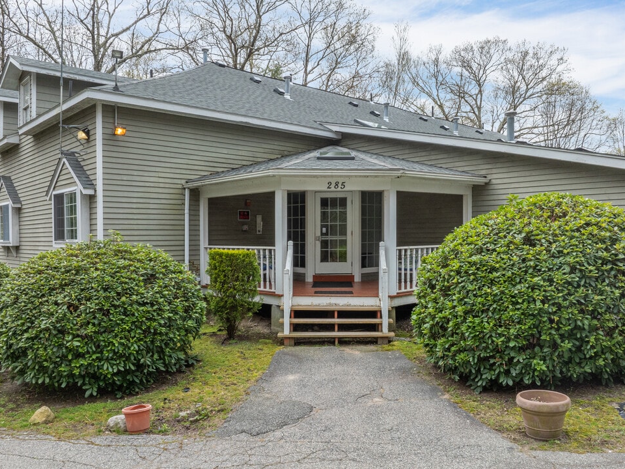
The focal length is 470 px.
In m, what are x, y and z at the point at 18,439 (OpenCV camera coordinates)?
(-2.37, 1.65, 3.86)

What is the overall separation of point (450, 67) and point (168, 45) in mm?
14316

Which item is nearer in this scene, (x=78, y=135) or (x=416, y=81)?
(x=78, y=135)

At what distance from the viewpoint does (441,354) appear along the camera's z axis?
490 cm

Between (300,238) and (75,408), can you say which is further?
(300,238)

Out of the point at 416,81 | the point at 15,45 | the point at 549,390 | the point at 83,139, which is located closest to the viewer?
the point at 549,390

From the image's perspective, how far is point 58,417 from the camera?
429 centimetres

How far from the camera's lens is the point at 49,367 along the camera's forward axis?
182 inches

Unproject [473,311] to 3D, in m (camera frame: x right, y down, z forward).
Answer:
(1.60, 0.76, 4.60)

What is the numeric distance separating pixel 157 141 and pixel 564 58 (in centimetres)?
2307

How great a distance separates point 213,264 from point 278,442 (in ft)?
12.5

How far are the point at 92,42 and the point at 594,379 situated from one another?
68.4ft

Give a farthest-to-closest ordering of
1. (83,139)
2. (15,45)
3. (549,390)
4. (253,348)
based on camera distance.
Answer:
1. (15,45)
2. (83,139)
3. (253,348)
4. (549,390)

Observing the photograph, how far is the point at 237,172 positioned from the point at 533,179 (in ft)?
17.6

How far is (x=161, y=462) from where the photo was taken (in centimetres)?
338

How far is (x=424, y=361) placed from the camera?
585cm

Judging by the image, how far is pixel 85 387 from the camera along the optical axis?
4.66 metres

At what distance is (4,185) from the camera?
12244 mm

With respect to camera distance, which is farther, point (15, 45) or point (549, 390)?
point (15, 45)

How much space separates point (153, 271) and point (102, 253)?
23.4 inches

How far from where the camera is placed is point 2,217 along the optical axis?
12580 millimetres

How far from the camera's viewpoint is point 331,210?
946cm

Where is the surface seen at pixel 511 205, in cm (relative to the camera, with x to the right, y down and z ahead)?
(224, -33, 522)
